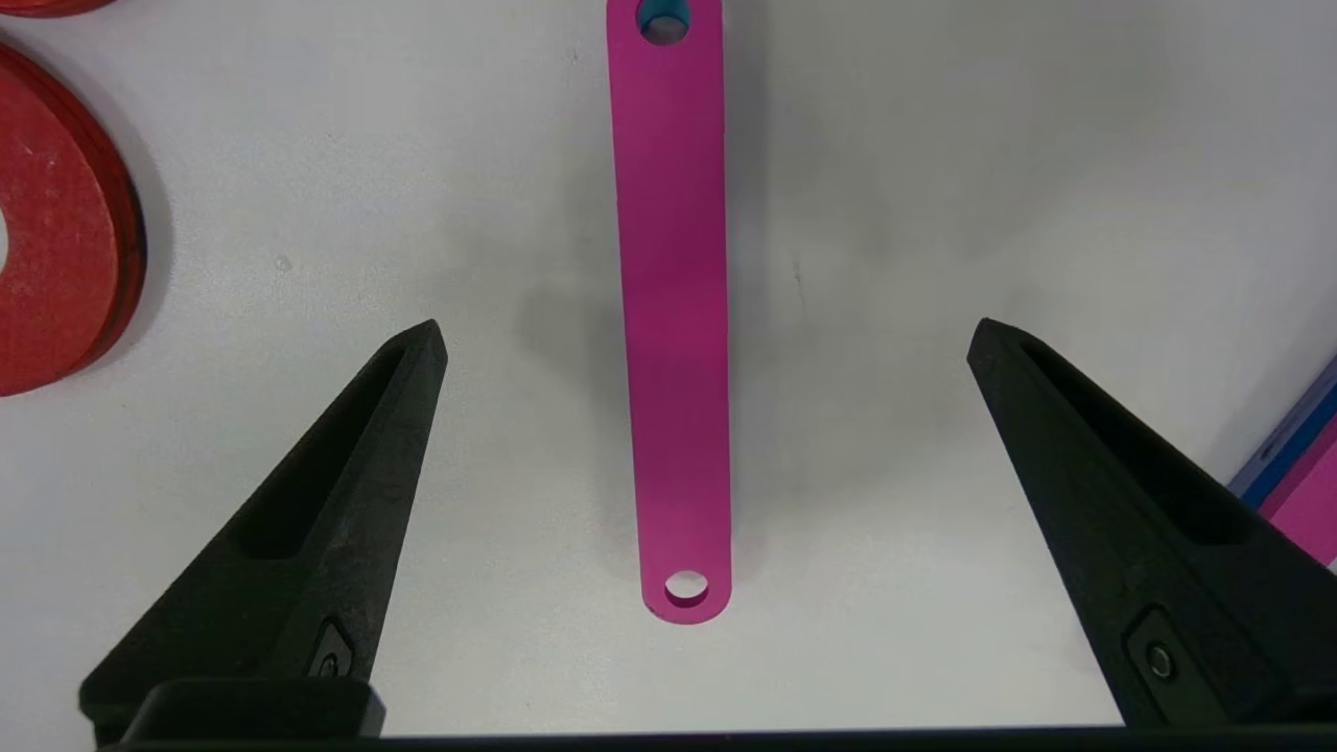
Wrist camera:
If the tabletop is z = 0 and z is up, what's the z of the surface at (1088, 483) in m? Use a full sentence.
Relative to the tabletop, the height of the surface at (1088, 483) is 0.059 m.

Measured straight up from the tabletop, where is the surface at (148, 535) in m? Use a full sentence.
Relative to the tabletop, the height of the surface at (148, 535) is 0.000 m.

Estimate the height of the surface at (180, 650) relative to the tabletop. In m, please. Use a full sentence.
Relative to the tabletop, the height of the surface at (180, 650) is 0.084 m.

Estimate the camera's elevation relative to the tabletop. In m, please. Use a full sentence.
The lens's height over the tabletop is 0.138 m.

